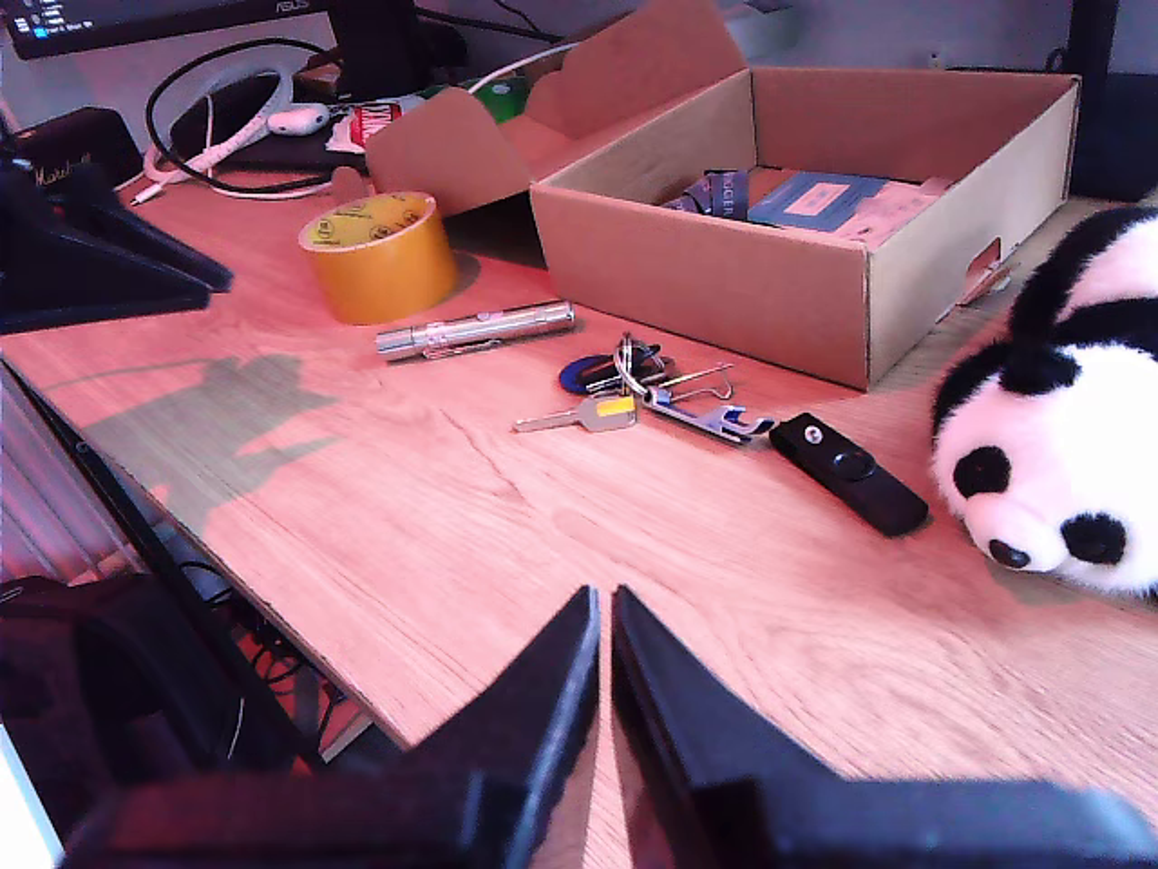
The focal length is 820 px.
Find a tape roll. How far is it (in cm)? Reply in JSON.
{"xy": [380, 254], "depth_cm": 48.0}
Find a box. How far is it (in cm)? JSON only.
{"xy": [789, 118], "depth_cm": 53.9}
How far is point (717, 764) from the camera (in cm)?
7.9
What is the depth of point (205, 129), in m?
0.891
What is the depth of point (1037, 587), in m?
0.266
